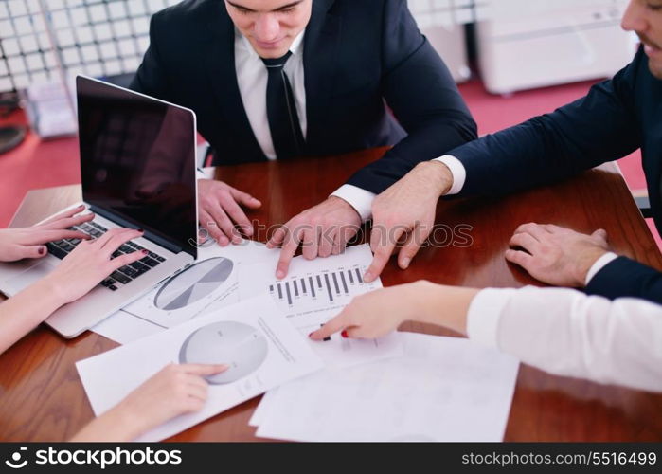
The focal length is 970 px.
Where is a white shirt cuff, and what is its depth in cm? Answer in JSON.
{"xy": [487, 316], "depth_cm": 128.3}
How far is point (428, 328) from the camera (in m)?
1.386
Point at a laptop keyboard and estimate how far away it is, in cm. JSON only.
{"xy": [125, 248], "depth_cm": 162.1}
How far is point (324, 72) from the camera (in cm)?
188.8
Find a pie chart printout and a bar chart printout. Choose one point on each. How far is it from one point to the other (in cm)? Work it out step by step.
Pie chart printout: at (225, 350), depth ~ 138.2 cm
Bar chart printout: at (320, 287), depth ~ 149.8 cm
Gap in the image plane ~ 15.8 cm
Depth gap = 149.8 - 138.2 = 11.6 cm
Distance = sqrt(gap in the image plane**2 + depth gap**2) = sqrt(15.8**2 + 11.6**2) = 19.6 cm
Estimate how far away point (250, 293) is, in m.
1.505
